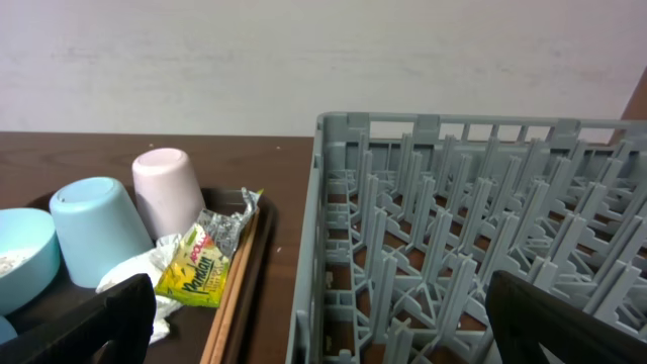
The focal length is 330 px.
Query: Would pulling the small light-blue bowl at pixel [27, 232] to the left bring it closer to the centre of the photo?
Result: no
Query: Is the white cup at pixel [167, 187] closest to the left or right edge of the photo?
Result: left
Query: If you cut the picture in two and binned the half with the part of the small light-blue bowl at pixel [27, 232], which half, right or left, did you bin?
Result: left
